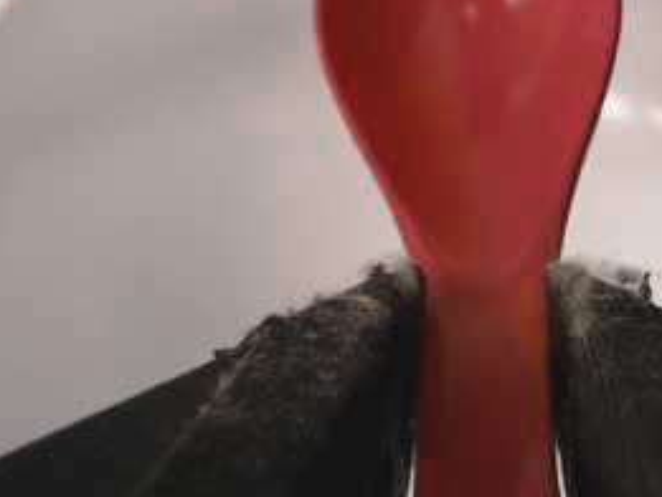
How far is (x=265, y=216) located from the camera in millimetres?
274

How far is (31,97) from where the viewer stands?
0.244 metres

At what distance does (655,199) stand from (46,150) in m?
0.095

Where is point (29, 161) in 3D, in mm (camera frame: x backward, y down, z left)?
(-248, -13, 44)

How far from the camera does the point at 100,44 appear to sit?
24.9 centimetres

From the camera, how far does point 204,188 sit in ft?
0.885

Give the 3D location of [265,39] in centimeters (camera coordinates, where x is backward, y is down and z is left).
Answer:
(-26.5, -3.3, 1.0)

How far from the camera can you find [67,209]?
0.255m

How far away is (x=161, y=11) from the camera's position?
0.253 metres

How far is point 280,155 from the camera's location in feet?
0.894

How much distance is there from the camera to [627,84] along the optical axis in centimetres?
26.3

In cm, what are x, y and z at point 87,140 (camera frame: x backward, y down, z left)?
(-25.4, -1.6, 3.7)

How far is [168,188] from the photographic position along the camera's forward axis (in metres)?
0.267
